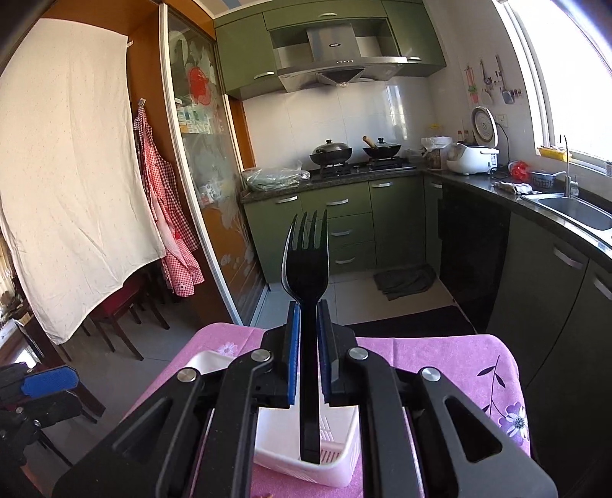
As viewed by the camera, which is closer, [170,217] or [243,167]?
[170,217]

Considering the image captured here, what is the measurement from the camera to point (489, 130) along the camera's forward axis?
900 millimetres

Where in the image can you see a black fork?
(306, 260)

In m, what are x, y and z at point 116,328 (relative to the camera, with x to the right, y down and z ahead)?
(-1.313, 0.532, 1.199)

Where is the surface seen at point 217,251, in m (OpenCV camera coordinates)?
(-0.471, -0.009, 1.234)

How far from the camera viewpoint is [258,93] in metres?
1.652

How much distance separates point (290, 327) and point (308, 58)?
2224mm

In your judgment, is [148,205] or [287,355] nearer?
[287,355]

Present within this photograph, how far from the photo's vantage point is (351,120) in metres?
1.765

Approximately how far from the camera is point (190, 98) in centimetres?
102.1

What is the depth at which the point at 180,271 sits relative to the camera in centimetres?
106.1

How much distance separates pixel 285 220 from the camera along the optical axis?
5.350 ft

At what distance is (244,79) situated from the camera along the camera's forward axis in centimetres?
135.1

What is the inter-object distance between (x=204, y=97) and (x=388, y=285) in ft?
5.944

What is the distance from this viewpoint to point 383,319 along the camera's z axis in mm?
1365

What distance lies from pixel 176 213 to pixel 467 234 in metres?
1.445

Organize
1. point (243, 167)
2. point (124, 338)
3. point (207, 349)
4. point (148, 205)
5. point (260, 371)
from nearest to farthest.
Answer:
point (260, 371) < point (207, 349) < point (148, 205) < point (124, 338) < point (243, 167)

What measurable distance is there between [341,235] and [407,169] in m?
0.670
